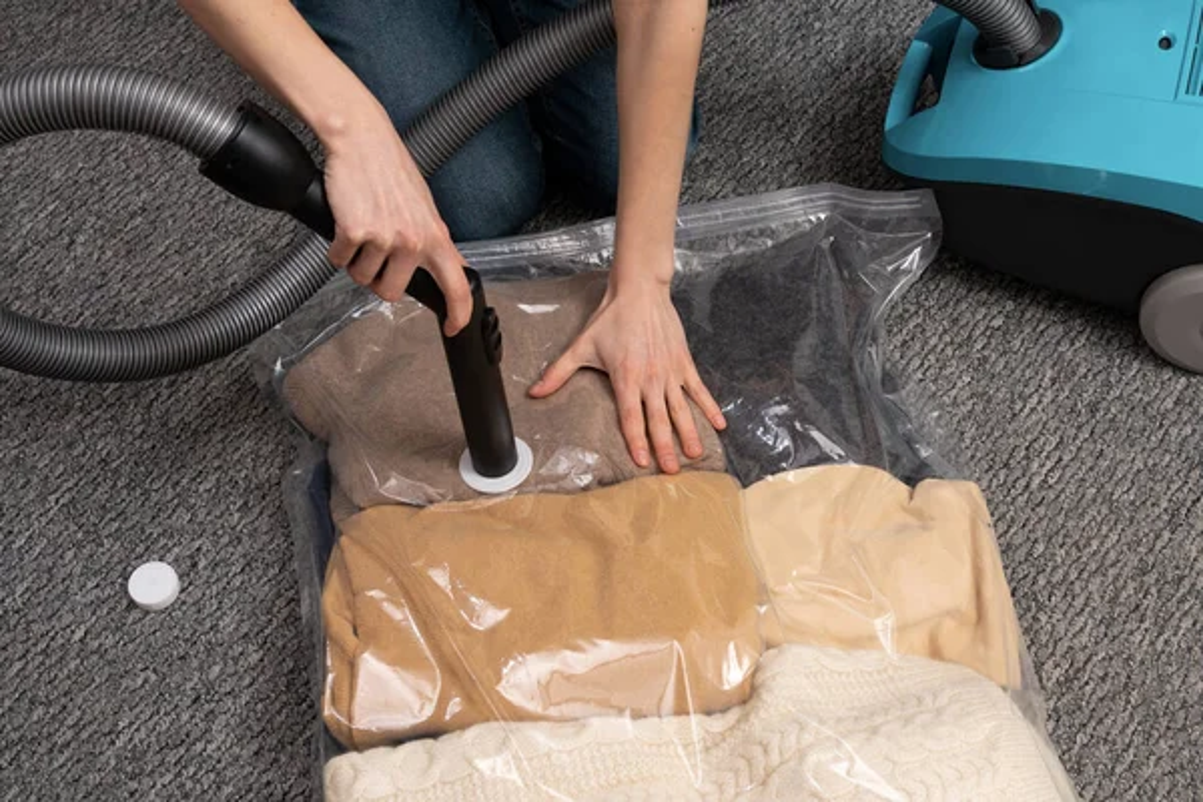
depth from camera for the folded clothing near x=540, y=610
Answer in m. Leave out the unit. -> 1.6
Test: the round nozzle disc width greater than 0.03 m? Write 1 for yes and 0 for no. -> 1
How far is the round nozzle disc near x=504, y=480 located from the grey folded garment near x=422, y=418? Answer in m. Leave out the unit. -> 0.1
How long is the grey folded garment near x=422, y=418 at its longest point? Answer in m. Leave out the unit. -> 0.4
